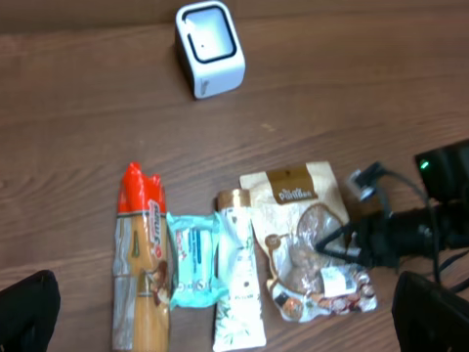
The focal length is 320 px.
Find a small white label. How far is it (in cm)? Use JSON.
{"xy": [340, 285], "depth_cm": 47.6}
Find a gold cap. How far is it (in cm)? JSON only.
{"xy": [234, 198], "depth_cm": 44.5}
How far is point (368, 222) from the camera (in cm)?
40.7
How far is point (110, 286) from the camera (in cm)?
42.4
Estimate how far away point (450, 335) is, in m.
0.07
